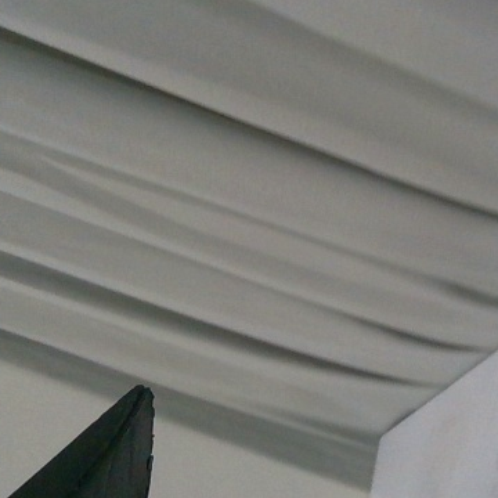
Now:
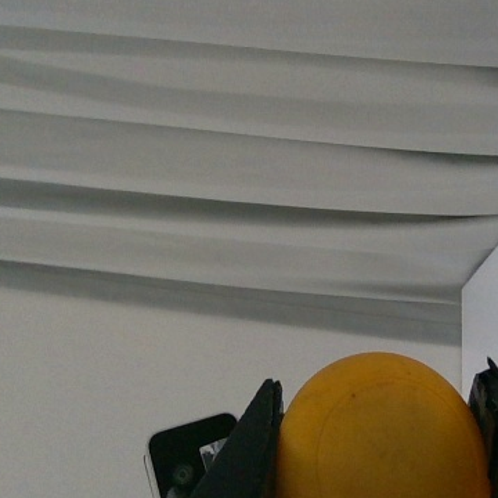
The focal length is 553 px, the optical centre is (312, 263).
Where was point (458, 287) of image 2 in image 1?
[378, 435]
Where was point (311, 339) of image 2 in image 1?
[234, 456]
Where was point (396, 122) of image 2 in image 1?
[362, 298]
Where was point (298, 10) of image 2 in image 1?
[314, 211]
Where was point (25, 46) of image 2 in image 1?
[87, 173]
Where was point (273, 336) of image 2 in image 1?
[199, 446]
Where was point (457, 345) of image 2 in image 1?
[366, 489]
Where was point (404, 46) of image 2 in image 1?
[385, 253]
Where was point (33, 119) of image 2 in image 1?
[63, 221]
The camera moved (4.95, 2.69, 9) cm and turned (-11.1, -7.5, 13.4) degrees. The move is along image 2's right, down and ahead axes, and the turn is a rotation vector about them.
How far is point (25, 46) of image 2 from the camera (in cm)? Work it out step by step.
Match in image 1: (87, 173)
Lens distortion: small
With the camera's turn undone = (87, 173) rotated by (11.1, 7.5, -13.4) degrees = (133, 113)
Parallax in x = 133 - 25 = 108 px
Pixels from centre = 133 - 312 = -179 px
Depth = (focal length * move right - pixels from centre * move ahead) / parallax = (553 * 4.95 - (-179) * 9) / 108 = (2737.35 - (-1611)) / 108 = 4348.35 / 108 = 40.3 cm
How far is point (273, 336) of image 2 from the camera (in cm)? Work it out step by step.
Match in image 1: (199, 446)
Lens distortion: small
With the camera's turn undone = (199, 446) rotated by (11.1, 7.5, -13.4) degrees = (306, 344)
Parallax in x = 306 - 273 = 33 px
Pixels from centre = 306 - 312 = -6 px
Depth = (focal length * move right - pixels from centre * move ahead) / parallax = (553 * 4.95 - (-6) * 9) / 33 = (2737.35 - (-54)) / 33 = 2791.35 / 33 = 84.6 cm
